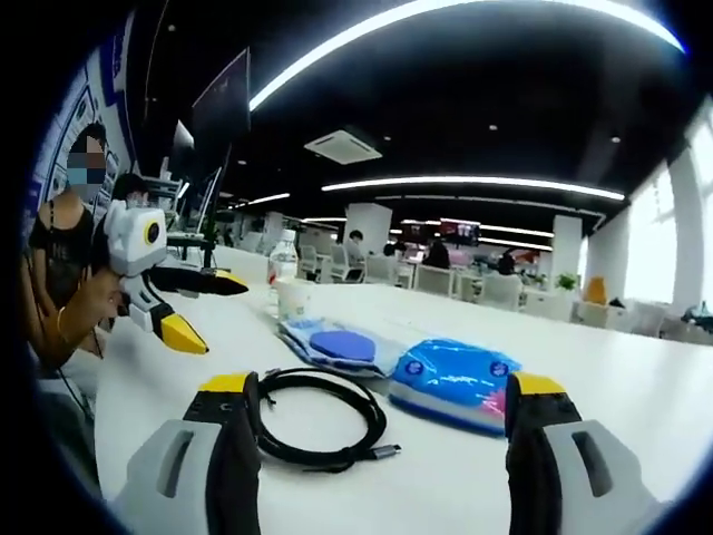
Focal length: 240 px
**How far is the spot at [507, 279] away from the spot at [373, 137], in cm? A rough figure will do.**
About 285 cm, straight-line.

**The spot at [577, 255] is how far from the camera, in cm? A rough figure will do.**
The spot at [577, 255] sits about 390 cm away.

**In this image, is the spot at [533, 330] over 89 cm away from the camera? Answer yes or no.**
no

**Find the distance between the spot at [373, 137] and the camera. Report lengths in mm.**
Roughly 3303 mm.

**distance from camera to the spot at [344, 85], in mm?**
The camera is 2208 mm from the spot at [344, 85].

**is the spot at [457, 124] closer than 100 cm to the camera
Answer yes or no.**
no

